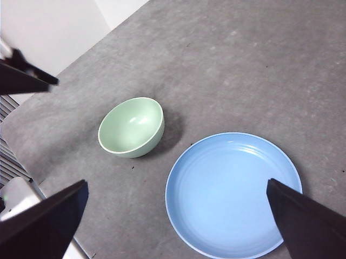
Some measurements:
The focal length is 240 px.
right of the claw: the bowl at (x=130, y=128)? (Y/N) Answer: N.
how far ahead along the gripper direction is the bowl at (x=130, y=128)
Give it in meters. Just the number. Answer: 0.385
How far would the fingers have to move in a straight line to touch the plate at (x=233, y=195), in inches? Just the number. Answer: 10.9
